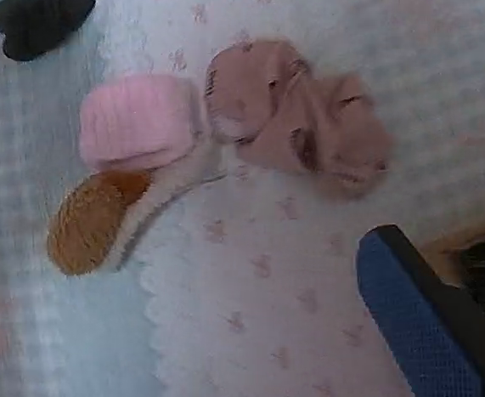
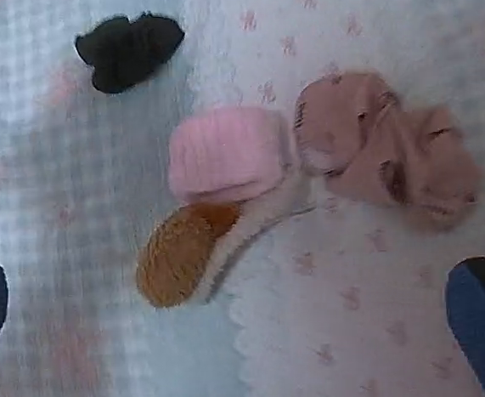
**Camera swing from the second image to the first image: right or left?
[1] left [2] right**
[2]

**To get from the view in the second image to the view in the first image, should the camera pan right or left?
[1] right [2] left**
[1]

